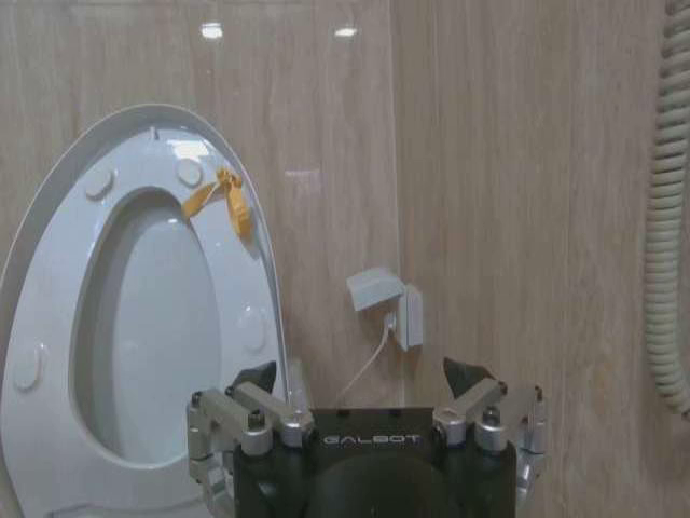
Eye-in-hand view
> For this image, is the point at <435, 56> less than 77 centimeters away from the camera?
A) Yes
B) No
A) Yes
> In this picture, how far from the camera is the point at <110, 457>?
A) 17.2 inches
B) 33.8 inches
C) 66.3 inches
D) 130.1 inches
A) 17.2 inches
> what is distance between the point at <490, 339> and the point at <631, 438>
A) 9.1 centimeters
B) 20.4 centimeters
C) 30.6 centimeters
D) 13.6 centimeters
B) 20.4 centimeters
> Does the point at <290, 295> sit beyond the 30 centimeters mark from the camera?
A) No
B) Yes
B) Yes
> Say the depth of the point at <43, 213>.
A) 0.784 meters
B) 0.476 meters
B) 0.476 meters
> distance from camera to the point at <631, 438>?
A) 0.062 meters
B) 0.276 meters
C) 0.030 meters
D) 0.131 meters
B) 0.276 meters
